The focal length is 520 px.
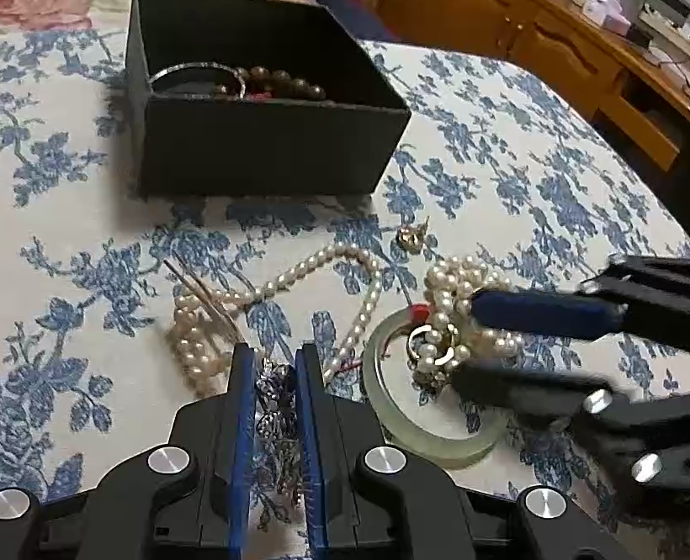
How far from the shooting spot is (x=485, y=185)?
33.7 centimetres

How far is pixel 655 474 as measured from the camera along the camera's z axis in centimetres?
11.4

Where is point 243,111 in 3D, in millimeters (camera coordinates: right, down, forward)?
(-42, -71, 207)

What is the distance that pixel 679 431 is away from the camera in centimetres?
12.7

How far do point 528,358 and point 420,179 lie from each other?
0.130 metres

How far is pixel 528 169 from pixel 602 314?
226mm

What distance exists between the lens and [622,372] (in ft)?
0.881

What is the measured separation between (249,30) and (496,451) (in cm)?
27.7

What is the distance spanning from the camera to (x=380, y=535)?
7.3 cm

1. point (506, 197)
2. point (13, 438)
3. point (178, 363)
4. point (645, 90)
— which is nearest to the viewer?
point (13, 438)

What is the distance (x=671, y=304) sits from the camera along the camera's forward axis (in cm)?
17.5

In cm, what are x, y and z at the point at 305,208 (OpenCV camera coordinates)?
(-2.0, -3.6, 26.1)

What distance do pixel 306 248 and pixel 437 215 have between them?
9.2 cm

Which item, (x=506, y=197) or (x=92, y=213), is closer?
(x=92, y=213)

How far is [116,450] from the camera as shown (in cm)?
15.4

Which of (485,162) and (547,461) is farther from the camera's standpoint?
(485,162)

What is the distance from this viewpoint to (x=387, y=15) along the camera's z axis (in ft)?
6.151
